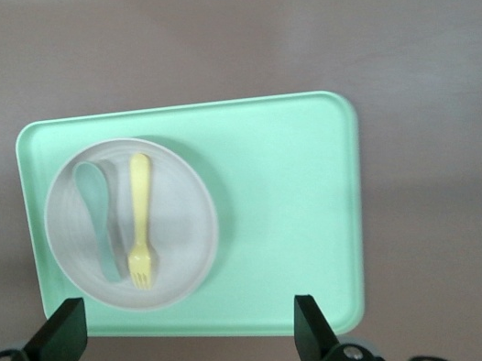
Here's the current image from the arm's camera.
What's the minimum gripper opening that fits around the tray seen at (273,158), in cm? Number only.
27.2

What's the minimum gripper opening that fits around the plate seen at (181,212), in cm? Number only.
19.6

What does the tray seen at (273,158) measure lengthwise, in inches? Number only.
15.0

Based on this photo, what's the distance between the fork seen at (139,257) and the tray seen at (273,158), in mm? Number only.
189

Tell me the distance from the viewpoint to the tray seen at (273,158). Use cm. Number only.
37.9

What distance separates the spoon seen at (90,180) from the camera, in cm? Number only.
39.0

